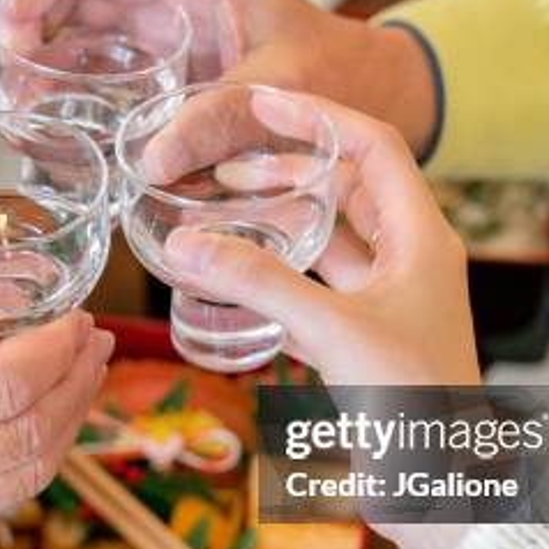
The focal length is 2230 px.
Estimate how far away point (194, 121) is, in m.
0.698
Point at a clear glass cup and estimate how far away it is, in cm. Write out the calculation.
Position in the image: (227, 194)
Edges: (222, 370), (229, 84)
Apparent span = √((229 - 222)² + (370 - 84)²) = 286 px
Actual span ≈ 9.0 cm
Depth = focal length × actual span / apparent span = 2230 × 9.0 / 286 = 70.2 cm
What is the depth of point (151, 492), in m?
0.779
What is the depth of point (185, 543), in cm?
75.9
